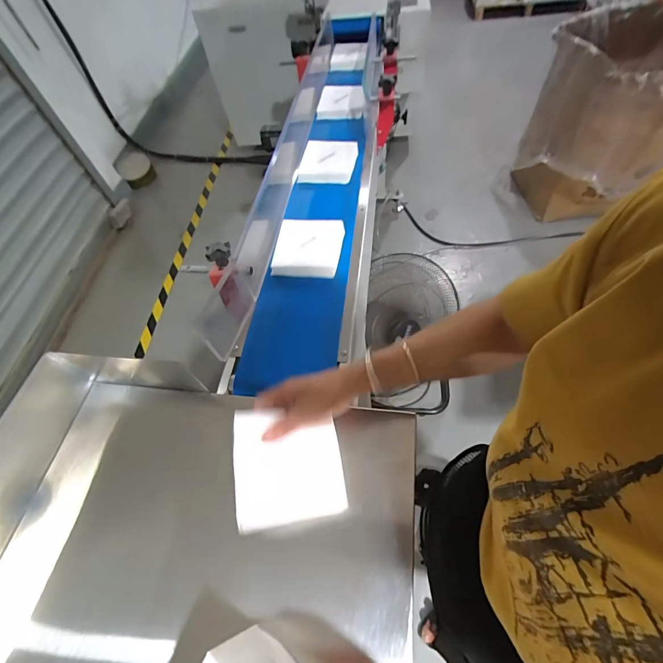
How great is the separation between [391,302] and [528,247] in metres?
0.95

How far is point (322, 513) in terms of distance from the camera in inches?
16.11

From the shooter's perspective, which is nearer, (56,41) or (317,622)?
(317,622)

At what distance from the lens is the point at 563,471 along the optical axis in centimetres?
20.8

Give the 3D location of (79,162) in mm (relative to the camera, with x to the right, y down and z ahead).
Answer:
(-1308, -879, 1855)

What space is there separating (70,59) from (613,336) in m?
2.80

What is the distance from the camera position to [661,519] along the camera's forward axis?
0.525 ft

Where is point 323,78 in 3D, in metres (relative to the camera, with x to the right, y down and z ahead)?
(-0.024, -0.750, 1.060)

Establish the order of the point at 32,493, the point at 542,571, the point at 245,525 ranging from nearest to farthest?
the point at 542,571
the point at 245,525
the point at 32,493

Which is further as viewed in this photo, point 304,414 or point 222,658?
point 304,414

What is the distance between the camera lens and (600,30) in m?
1.54

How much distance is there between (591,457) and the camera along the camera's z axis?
189mm

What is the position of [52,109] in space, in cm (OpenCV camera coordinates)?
(-136.3, -108.3, 174.1)

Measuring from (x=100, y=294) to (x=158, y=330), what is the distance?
2.361 ft

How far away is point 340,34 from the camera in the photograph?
3.554ft

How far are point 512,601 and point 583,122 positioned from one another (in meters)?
1.70

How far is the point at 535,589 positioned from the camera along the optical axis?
22.0 centimetres

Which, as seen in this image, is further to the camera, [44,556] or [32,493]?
[44,556]

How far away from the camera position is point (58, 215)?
1.82m

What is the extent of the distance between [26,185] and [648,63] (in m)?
2.97

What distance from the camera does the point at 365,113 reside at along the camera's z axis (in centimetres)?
90.8

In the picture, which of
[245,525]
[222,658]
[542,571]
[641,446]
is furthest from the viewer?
[245,525]

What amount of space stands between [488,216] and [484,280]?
0.43 metres
